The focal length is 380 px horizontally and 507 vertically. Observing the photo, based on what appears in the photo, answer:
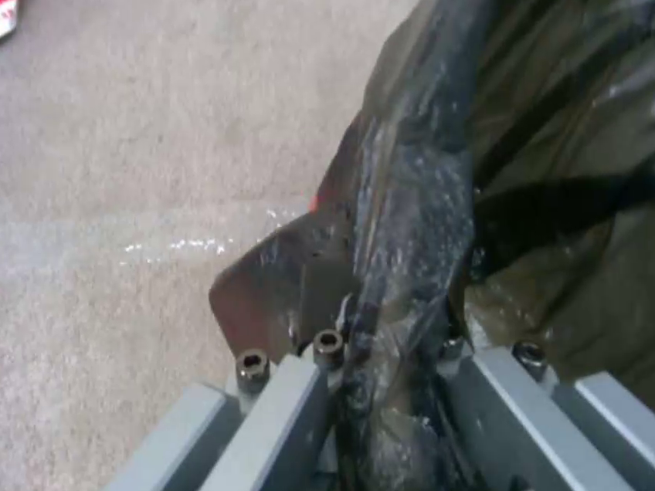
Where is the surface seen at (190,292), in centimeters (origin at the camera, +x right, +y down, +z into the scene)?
(-12.6, 3.3, 34.1)

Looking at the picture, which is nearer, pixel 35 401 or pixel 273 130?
pixel 35 401

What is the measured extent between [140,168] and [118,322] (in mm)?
123

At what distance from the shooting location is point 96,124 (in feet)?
1.274

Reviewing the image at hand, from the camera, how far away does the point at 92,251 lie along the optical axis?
34.0 cm

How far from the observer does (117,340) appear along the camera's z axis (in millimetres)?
318

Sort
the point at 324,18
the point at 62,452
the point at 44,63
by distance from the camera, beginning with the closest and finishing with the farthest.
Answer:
the point at 62,452
the point at 44,63
the point at 324,18

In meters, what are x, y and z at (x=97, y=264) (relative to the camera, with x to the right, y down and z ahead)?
(-0.212, 0.013, 0.337)

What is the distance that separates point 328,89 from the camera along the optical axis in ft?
1.489

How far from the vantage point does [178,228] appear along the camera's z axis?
36.1 centimetres

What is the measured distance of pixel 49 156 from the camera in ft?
1.207

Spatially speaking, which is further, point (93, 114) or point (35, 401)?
point (93, 114)

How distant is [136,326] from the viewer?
1.061ft

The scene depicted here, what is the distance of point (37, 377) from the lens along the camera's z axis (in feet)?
0.989

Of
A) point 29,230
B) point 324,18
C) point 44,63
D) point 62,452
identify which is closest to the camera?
point 62,452

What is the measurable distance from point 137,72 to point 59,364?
0.821 ft

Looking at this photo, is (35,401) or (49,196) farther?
(49,196)

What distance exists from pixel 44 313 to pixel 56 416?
0.070 metres

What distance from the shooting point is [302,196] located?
1.302 ft

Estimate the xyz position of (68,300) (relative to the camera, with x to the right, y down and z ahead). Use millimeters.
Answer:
(-231, 37, 324)

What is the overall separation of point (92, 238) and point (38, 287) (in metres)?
0.054

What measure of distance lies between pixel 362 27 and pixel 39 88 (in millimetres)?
383

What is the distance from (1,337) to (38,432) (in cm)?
7.3
